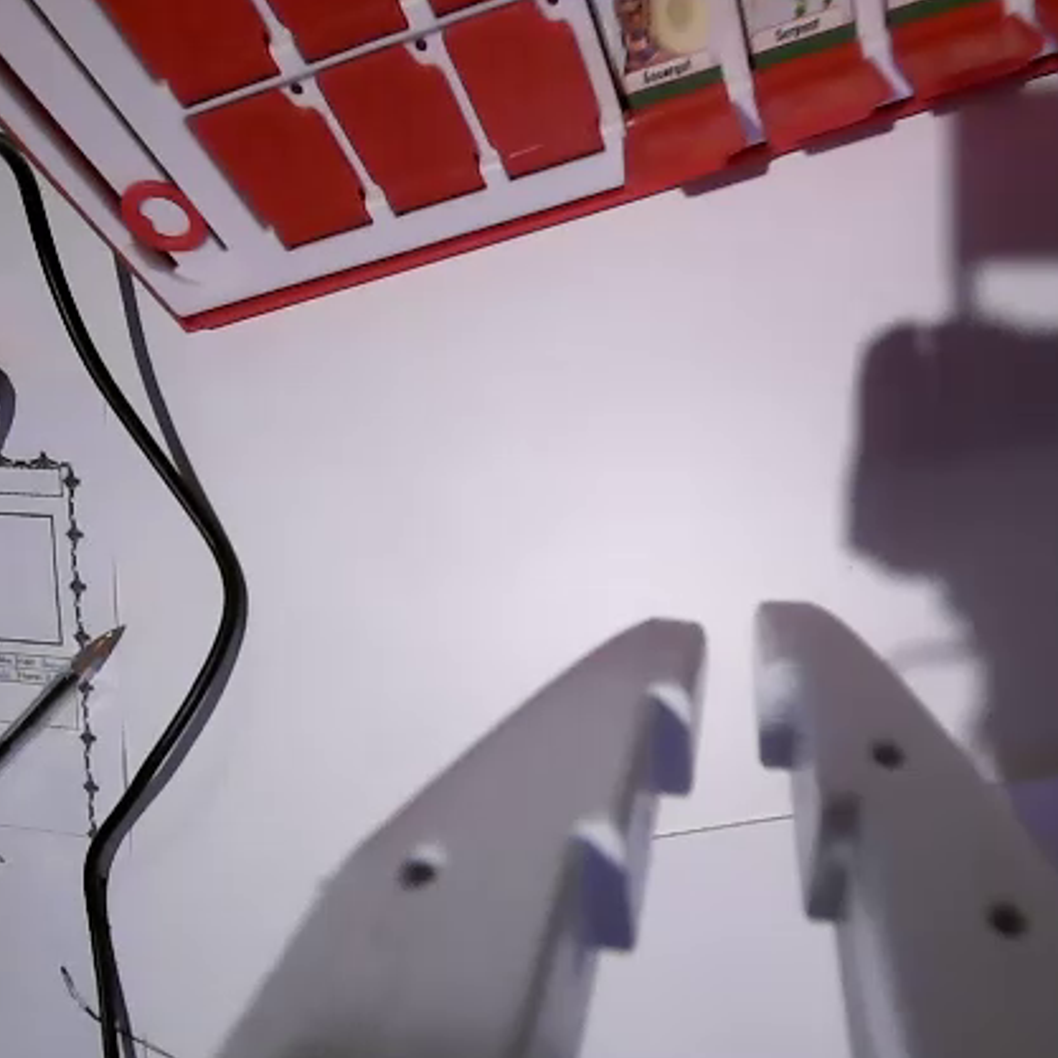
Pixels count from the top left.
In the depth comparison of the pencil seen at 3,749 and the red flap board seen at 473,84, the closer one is the red flap board.
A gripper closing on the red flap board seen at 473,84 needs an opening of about 2.7 cm.
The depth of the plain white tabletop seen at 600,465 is 24.3 cm.
